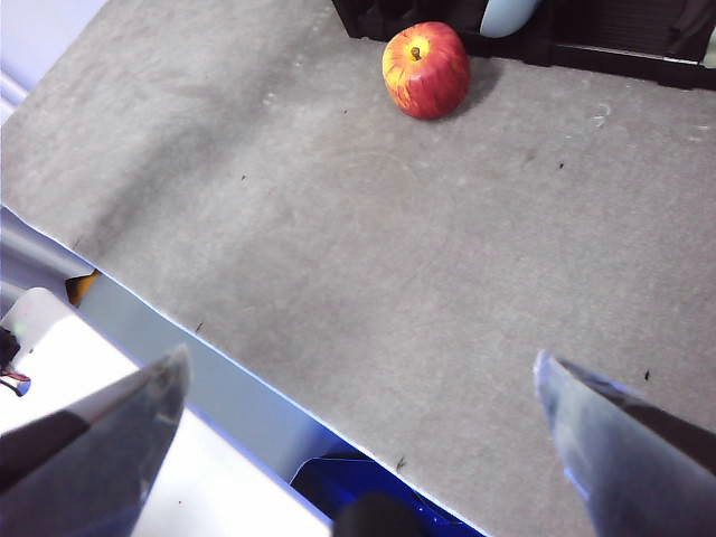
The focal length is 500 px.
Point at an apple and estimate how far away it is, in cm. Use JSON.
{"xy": [426, 64], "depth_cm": 39.6}
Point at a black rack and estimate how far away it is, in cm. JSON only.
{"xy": [652, 39], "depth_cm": 39.0}
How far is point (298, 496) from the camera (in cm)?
35.7
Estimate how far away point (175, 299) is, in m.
0.471
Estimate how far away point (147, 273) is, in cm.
49.8
